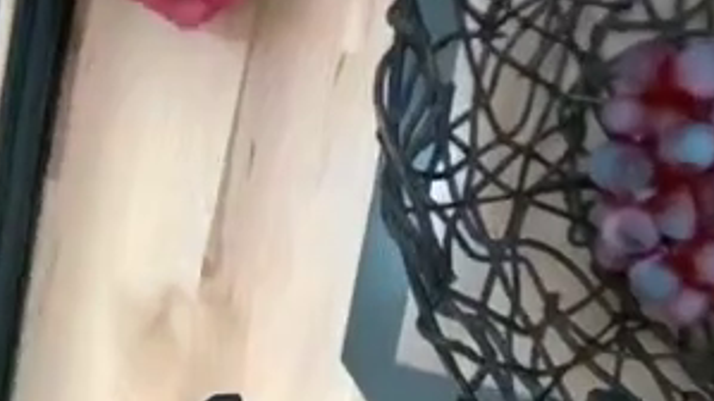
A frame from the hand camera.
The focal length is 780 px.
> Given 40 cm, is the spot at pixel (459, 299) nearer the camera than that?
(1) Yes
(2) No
(1)
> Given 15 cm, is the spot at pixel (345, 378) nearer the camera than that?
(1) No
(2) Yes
(1)
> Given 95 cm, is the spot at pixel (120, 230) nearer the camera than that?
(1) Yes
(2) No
(1)
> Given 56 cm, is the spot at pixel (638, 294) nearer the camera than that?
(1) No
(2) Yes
(2)
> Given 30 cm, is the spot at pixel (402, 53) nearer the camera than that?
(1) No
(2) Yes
(2)
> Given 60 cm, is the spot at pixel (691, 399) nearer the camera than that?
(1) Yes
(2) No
(1)
